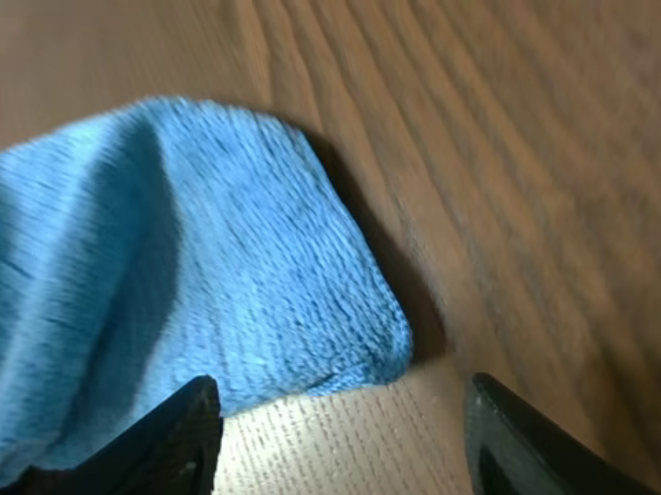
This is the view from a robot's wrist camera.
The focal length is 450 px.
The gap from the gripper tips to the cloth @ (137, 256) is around 0.130 m.
